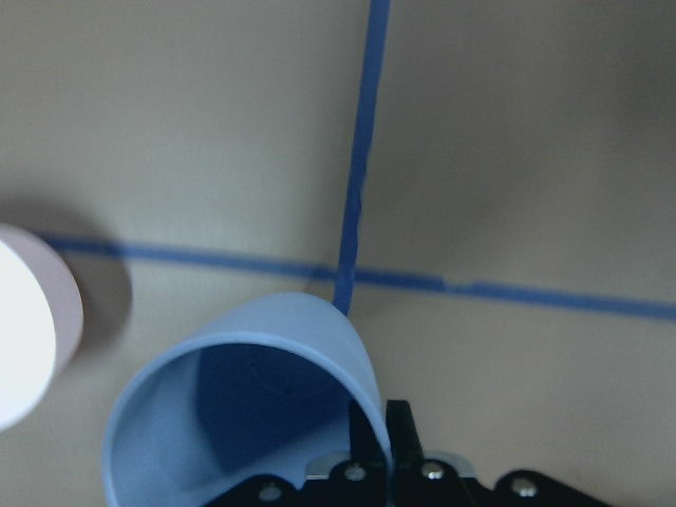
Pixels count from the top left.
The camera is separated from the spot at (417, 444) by 12.9 cm.
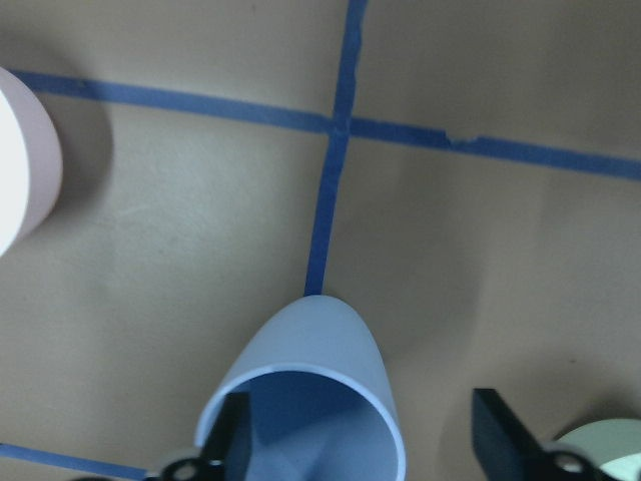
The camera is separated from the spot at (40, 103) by 26.2 cm.
